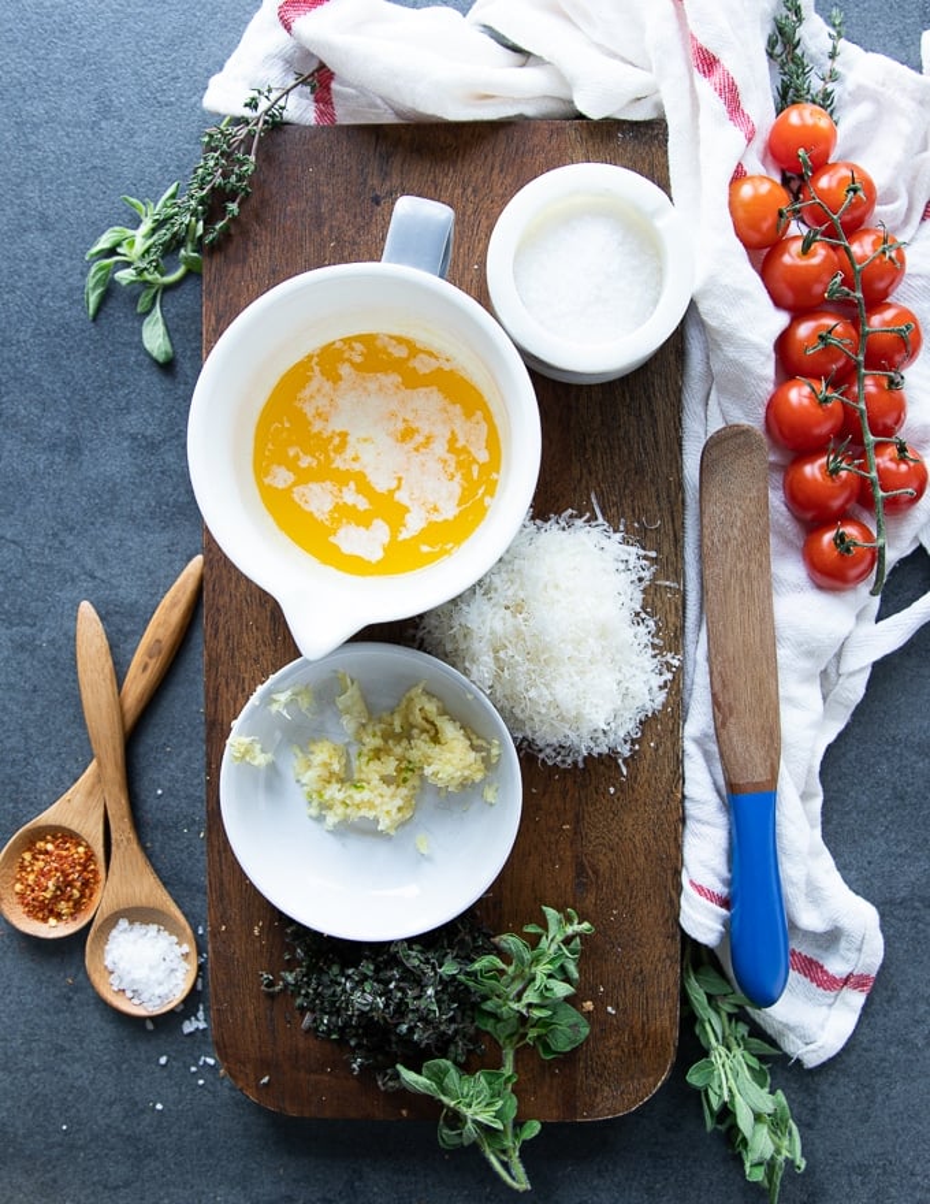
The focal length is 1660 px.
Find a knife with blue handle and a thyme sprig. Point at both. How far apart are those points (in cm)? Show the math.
Knife with blue handle: at (746, 694), depth ~ 68.4 cm
Thyme sprig: at (185, 216), depth ~ 67.7 cm
Gap in the image plane ~ 30.2 cm
Depth gap = 68.4 - 67.7 = 0.7 cm
Straight-line distance = sqrt(gap in the image plane**2 + depth gap**2) = sqrt(30.2**2 + 0.7**2) = 30.2 cm
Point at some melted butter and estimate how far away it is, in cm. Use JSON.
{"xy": [376, 454], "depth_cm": 63.8}
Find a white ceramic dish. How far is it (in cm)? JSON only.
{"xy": [274, 355], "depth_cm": 63.5}
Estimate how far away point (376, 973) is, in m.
0.668
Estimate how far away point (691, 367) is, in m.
0.689
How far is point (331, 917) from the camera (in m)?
0.670
